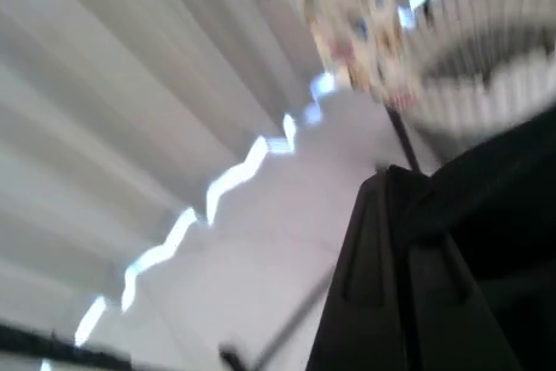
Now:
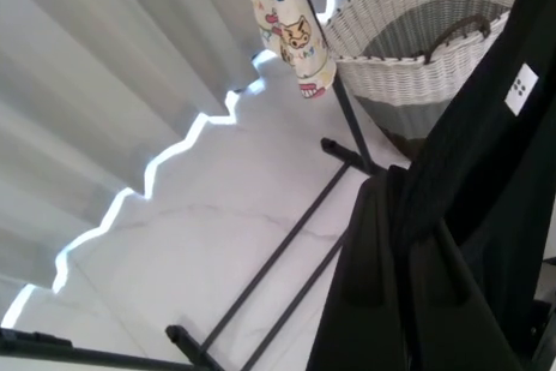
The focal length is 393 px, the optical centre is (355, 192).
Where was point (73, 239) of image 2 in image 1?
[140, 256]
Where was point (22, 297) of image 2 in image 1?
[94, 311]
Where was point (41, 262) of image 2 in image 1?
[112, 277]
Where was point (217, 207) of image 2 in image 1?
[273, 233]
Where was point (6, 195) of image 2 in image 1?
[88, 216]
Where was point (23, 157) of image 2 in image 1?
[104, 183]
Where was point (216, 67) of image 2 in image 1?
[277, 99]
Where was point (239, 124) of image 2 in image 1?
[297, 154]
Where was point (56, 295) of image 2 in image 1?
[124, 314]
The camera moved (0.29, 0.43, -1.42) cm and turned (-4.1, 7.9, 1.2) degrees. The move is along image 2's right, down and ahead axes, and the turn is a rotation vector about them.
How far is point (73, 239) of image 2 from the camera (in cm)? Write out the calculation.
In image 1: (140, 256)
Lens distortion: small
Without the rotation = (140, 256) rotated by (4.1, -7.9, -1.2) degrees = (67, 237)
Parallax in x = 67 - 73 = -6 px, too small to triangulate
Depth by eye ≈ 131.0 cm
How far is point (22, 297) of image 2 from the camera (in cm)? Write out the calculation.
In image 1: (94, 311)
Lens distortion: small
Without the rotation = (94, 311) rotated by (4.1, -7.9, -1.2) degrees = (17, 299)
Parallax in x = 17 - 22 = -5 px, too small to triangulate
Depth by eye ≈ 124.4 cm
